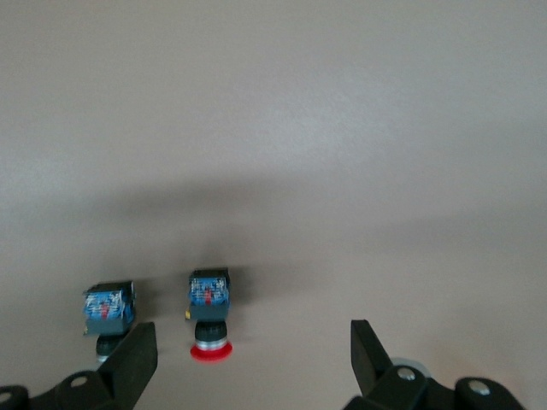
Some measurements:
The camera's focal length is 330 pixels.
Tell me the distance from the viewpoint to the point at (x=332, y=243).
31.8 centimetres.
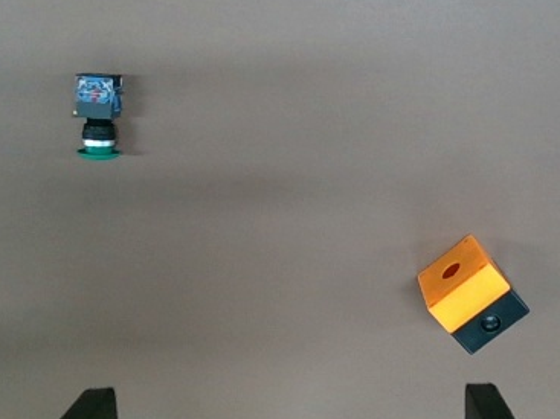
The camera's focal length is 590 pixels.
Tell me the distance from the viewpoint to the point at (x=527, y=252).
59.5 centimetres.
